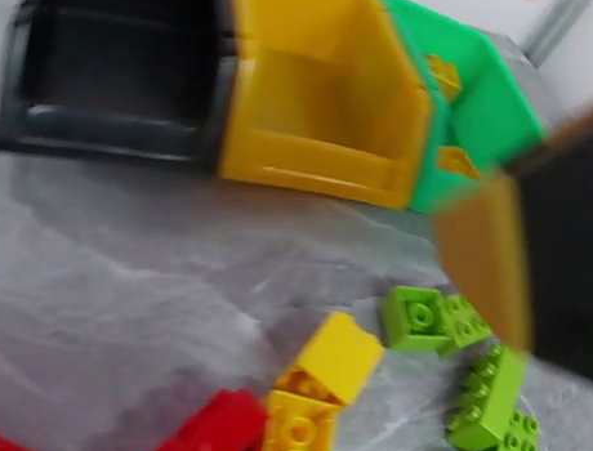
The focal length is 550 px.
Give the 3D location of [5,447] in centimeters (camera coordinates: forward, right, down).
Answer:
(17.1, -10.9, 8.4)

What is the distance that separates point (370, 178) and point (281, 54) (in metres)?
0.157

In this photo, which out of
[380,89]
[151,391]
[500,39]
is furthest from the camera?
[500,39]

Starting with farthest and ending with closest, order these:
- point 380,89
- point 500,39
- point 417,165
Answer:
point 500,39 > point 380,89 > point 417,165

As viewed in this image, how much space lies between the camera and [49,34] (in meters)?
0.327

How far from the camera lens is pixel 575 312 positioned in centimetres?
8.7

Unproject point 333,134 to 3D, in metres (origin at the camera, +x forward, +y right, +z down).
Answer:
(0.387, 0.027, -0.065)

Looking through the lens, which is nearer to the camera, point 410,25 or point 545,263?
point 545,263

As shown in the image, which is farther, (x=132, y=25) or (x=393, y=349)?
(x=132, y=25)

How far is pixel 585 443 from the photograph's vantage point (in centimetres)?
32.6

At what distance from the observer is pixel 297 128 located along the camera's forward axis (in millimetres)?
374

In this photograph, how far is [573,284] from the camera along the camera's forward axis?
8.6cm

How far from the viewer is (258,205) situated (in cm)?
32.4

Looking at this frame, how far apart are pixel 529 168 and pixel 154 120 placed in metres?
0.219

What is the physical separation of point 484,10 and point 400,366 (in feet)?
1.731

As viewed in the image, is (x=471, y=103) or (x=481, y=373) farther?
(x=471, y=103)

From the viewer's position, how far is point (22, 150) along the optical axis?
248 mm

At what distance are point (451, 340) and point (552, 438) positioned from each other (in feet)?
0.376

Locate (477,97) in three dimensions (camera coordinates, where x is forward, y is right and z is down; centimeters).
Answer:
(44.0, 15.8, -11.1)

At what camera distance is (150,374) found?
239 mm

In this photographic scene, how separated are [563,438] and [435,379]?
0.402 feet

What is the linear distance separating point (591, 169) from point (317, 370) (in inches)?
7.14

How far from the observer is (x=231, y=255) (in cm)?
29.5
